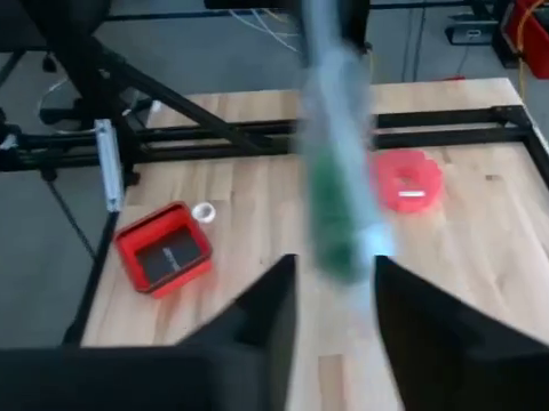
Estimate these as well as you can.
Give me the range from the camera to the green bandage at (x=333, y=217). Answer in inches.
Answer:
The camera is 5.5 in from the green bandage at (x=333, y=217).
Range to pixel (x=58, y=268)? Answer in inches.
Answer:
About 58.0 in from the camera.
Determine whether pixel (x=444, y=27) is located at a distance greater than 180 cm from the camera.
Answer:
yes
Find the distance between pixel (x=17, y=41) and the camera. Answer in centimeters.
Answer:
About 139.1 cm from the camera.
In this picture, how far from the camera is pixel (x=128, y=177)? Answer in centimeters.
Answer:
Roughly 68.9 cm.
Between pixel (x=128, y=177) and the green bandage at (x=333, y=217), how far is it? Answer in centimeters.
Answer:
Roughly 62.0 cm in a straight line.
